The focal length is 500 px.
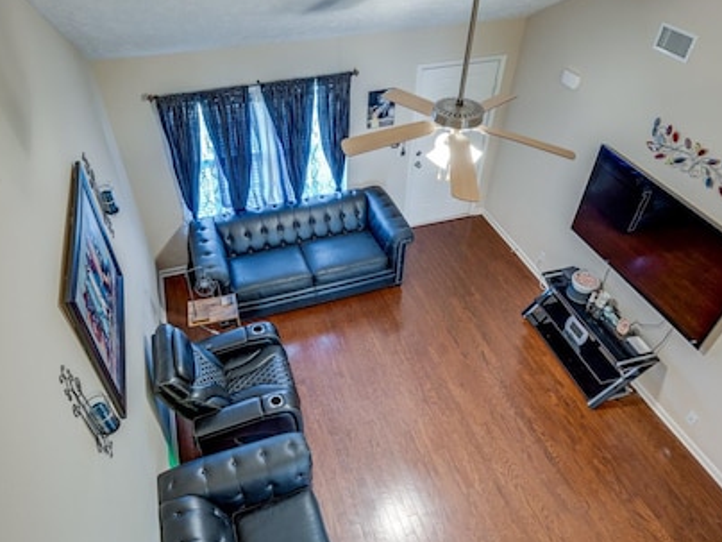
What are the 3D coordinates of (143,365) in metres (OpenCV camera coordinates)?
(-1.47, 0.64, 3.30)

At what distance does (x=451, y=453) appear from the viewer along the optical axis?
3.86m

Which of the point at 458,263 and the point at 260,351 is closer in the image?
the point at 260,351

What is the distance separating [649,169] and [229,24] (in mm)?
3265

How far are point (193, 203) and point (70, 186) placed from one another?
95.6 inches

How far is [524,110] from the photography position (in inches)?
209

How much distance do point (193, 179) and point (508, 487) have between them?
3.83 metres

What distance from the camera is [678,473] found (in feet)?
12.4

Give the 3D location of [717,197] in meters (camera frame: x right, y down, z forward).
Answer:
(2.35, -0.48, 3.37)

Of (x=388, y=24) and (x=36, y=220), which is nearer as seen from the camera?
(x=36, y=220)

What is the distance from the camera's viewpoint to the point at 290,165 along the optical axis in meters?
5.10

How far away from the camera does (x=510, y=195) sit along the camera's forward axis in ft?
18.8

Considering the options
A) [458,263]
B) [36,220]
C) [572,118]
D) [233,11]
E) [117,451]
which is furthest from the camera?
[458,263]

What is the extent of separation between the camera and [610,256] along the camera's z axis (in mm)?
4206

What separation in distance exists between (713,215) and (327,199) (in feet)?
11.1

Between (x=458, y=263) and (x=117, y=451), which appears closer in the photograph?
(x=117, y=451)

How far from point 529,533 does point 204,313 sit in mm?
3061

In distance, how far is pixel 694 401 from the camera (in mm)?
3812

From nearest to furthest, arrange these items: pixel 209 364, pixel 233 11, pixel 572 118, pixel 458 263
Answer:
pixel 233 11
pixel 209 364
pixel 572 118
pixel 458 263

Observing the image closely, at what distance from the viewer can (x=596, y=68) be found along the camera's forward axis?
13.9ft

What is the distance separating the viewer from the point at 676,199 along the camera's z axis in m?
3.52

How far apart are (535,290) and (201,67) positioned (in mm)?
3921

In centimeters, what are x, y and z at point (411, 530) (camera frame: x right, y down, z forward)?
(35, 179, 343)
